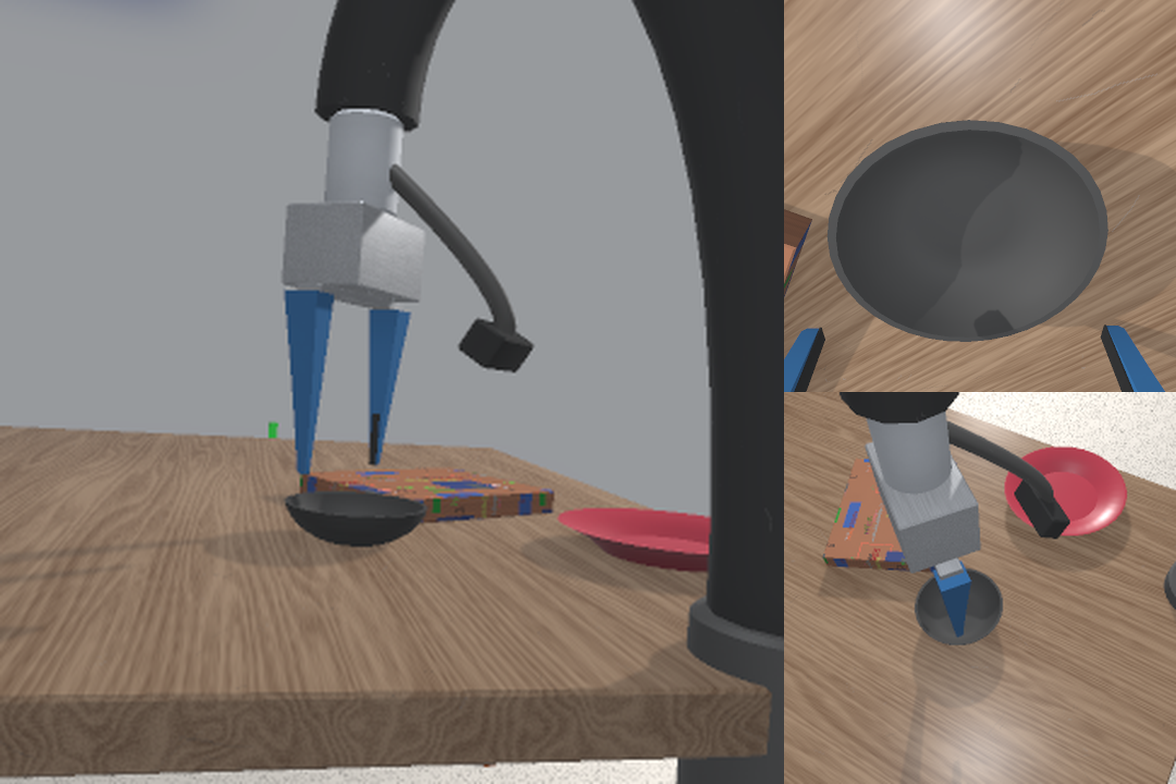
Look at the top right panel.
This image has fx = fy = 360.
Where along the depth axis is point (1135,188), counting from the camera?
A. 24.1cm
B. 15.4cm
B.

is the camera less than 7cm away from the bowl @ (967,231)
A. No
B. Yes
A.

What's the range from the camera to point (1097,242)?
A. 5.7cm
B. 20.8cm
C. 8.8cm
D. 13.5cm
D.

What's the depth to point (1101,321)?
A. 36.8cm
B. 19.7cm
B.

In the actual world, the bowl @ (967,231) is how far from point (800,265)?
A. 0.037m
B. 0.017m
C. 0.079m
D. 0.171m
C.

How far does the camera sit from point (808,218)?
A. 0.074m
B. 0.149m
B.

